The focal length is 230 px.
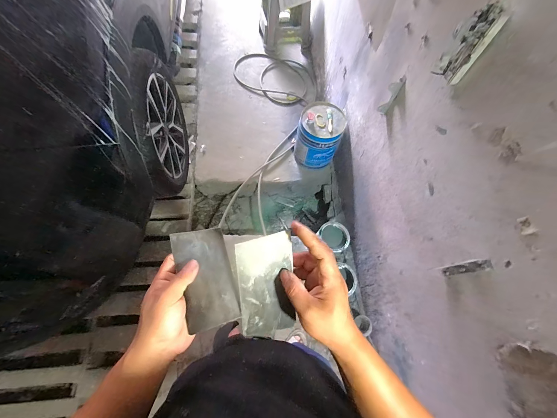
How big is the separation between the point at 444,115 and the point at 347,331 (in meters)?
0.709

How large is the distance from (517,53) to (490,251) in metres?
0.439

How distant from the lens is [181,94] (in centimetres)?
190.2

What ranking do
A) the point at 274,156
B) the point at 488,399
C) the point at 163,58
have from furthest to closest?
the point at 274,156, the point at 163,58, the point at 488,399

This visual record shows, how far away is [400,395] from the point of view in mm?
283

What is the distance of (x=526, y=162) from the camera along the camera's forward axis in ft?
1.564

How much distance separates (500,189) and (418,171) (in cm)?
29.6

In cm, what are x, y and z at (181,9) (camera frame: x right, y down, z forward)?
(-74.3, -153.0, 180.4)

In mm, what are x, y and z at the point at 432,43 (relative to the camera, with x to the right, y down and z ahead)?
(465, -500, 712)

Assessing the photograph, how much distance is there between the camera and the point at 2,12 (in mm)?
480

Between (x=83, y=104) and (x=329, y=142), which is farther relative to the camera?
(x=329, y=142)

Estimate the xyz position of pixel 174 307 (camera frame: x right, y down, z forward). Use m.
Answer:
(-0.126, 0.119, 0.284)

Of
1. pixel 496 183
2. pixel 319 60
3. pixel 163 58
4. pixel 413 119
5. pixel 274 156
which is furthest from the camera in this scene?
pixel 319 60

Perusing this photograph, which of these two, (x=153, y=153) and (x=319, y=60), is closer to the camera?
(x=153, y=153)

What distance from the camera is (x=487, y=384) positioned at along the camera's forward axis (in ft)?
2.030

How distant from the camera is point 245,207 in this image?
1731 mm

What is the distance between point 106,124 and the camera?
27.56 inches

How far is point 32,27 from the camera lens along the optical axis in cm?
53.0

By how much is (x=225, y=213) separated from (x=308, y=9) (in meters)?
1.814

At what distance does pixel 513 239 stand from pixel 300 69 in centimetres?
204.6

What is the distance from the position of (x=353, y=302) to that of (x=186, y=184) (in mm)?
1248

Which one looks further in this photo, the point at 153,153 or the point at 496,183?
the point at 153,153

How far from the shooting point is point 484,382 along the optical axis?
2.062ft
